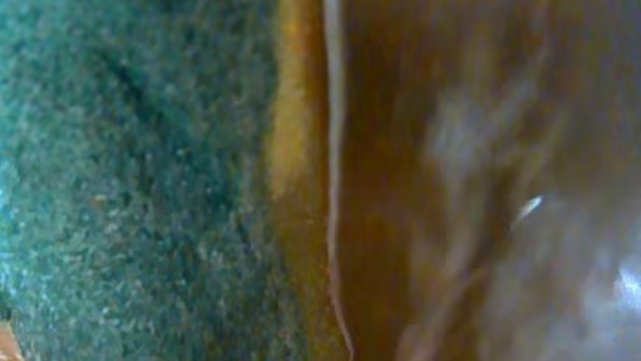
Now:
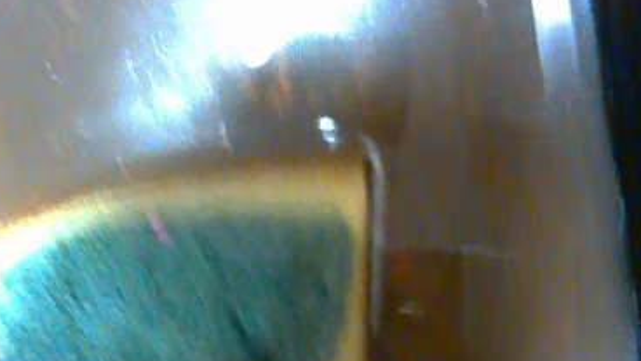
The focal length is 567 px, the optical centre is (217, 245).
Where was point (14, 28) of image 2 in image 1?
out of view
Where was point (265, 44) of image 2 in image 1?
out of view
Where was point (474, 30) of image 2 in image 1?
out of view
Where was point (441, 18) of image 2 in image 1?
out of view
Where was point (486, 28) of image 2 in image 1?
out of view
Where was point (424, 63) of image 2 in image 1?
out of view
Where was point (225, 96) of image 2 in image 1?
out of view
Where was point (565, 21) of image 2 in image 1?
out of view
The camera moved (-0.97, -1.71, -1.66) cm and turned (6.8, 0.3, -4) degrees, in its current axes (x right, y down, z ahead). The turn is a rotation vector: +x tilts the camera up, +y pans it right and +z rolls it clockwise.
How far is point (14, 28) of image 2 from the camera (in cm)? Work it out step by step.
Same point in image 1: out of view, so can't triangulate
Estimated depth ≈ 9.1 cm
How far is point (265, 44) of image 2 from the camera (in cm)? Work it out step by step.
Same point in image 1: out of view, so can't triangulate
Estimated depth ≈ 8.6 cm
